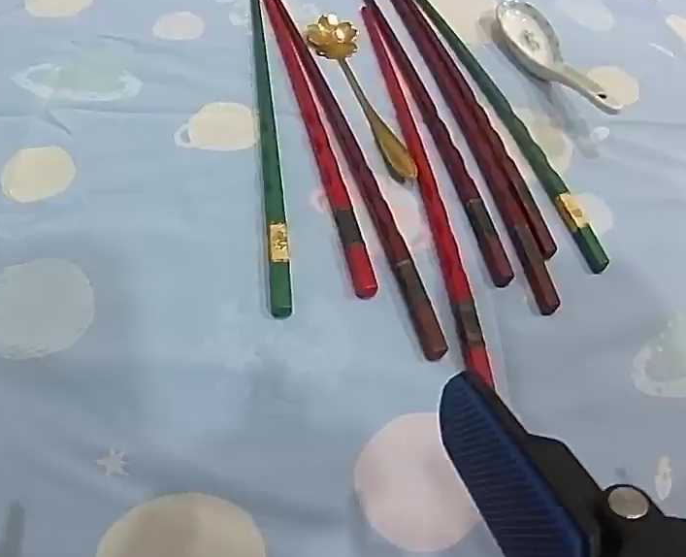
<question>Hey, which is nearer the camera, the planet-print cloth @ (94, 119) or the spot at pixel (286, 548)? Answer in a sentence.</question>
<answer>Checking the planet-print cloth @ (94, 119) against the spot at pixel (286, 548), the one with less depth is the spot at pixel (286, 548).</answer>
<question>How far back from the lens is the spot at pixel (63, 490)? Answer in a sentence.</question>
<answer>The range from the camera to the spot at pixel (63, 490) is 170 millimeters.</answer>
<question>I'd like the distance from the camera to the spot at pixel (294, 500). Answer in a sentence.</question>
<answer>From the viewpoint of this photo, the spot at pixel (294, 500) is 182 millimeters away.</answer>
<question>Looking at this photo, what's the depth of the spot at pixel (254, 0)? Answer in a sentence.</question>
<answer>In camera coordinates, the spot at pixel (254, 0) has a depth of 323 millimeters.</answer>
